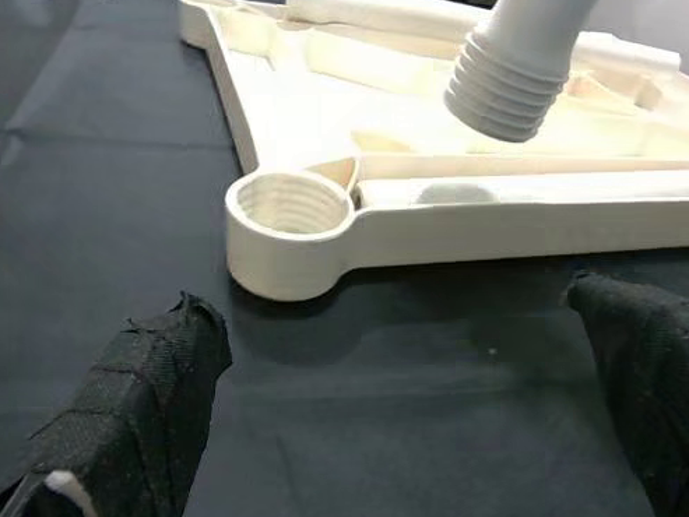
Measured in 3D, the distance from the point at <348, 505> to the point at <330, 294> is 9.9 centimeters.
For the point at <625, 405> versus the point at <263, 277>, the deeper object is the point at <263, 277>.
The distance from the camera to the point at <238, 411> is 19.5 centimeters.
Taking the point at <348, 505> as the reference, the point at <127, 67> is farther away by 25.3 centimeters.
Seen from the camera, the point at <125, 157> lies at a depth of 32.3 centimeters.
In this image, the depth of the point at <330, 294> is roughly 25.2 centimeters.
